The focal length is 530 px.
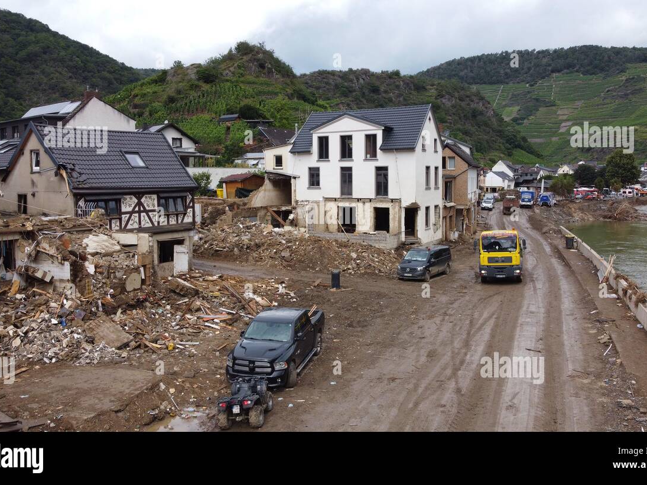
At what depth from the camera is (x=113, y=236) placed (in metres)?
22.1

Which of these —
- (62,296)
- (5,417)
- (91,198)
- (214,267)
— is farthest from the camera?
(214,267)

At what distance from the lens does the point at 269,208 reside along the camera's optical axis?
41100 millimetres

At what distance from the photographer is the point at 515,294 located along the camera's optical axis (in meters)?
25.1

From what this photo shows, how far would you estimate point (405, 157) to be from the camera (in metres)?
35.1

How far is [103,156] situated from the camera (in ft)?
84.9

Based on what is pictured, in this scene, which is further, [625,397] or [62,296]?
[62,296]

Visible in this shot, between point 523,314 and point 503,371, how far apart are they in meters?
7.38

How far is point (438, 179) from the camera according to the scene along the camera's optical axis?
131ft

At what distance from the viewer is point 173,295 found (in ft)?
69.8

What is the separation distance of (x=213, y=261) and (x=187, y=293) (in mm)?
10381

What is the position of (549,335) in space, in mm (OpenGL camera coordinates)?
(7861, -3228, -18244)

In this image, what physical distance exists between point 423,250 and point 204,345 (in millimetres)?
15463

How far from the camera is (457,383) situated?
13.8 metres

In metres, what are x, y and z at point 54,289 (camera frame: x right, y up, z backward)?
(-9.38, -1.65, -18.77)

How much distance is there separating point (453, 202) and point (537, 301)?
22178 mm

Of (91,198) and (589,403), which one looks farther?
(91,198)

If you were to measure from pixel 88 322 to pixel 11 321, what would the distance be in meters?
2.27

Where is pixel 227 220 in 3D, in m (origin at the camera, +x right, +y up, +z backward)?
(-6.89, 1.62, -38.39)

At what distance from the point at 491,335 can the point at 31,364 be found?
1435 cm

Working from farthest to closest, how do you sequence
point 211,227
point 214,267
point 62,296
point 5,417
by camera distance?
point 211,227, point 214,267, point 62,296, point 5,417

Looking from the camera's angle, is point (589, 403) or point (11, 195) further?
point (11, 195)

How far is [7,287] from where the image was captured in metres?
18.6
